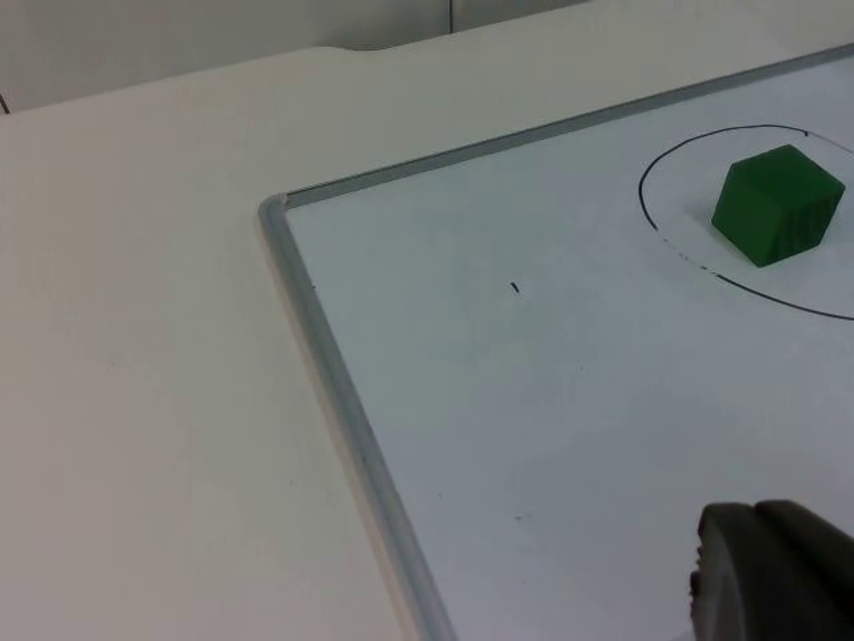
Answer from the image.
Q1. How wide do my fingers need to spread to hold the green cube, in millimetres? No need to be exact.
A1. 77 mm, roughly.

